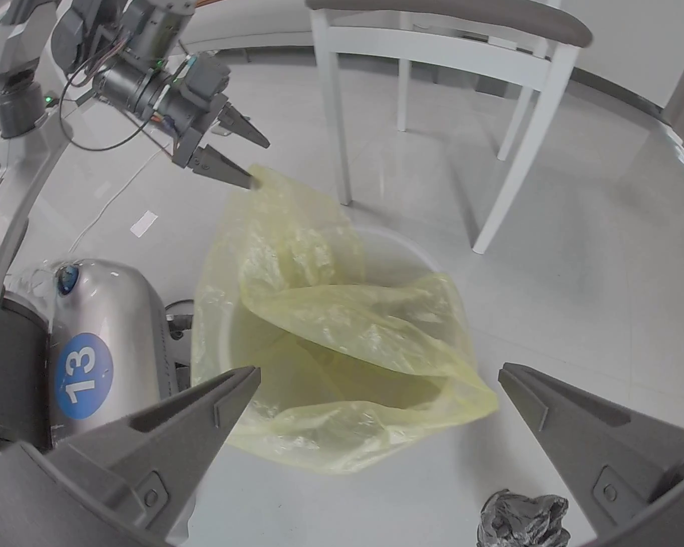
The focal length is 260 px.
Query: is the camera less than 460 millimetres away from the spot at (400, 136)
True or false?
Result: false
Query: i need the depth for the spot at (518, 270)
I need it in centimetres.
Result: Estimated at 47.6 centimetres.
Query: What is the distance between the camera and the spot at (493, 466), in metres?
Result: Roughly 0.326 metres.
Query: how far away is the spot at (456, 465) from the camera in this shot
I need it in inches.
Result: 13.4 inches from the camera.
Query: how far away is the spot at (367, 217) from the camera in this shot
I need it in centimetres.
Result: Approximately 59.6 centimetres.
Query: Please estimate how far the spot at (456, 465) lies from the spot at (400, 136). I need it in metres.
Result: Best guess: 0.851 metres.
